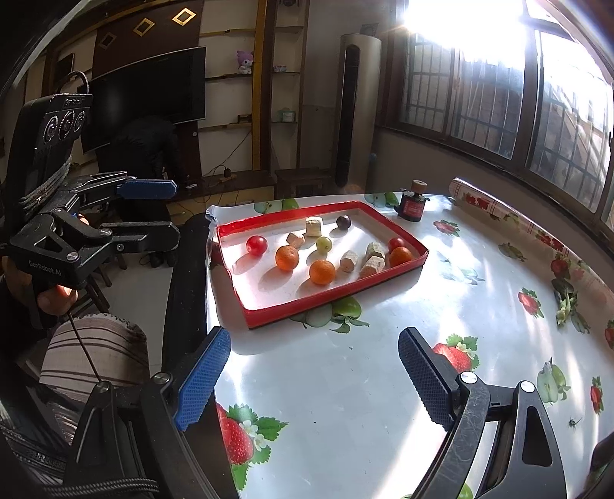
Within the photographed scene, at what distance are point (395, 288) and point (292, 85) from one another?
6.874ft

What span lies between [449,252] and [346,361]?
32.0cm

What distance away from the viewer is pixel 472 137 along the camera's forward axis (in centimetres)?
128.6

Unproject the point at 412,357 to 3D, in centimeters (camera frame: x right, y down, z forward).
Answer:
(4.5, 4.2, 9.4)

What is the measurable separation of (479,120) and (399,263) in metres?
1.733

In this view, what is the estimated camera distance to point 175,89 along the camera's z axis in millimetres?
1269

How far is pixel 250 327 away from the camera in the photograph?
250mm

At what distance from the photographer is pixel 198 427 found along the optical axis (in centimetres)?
14.0

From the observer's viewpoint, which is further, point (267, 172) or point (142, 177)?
point (267, 172)

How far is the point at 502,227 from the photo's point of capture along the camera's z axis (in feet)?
1.646

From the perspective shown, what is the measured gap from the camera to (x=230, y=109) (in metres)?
1.669

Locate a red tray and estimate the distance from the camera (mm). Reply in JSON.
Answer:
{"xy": [329, 295], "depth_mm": 277}

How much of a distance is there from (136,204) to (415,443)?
1502mm

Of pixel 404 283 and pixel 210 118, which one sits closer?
pixel 404 283

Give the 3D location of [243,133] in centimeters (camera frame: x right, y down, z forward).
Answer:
(-63.2, -119.7, 185.5)

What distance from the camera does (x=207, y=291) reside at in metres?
0.265

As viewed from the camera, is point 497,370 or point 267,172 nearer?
point 497,370

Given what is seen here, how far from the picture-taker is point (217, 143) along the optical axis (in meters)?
1.827
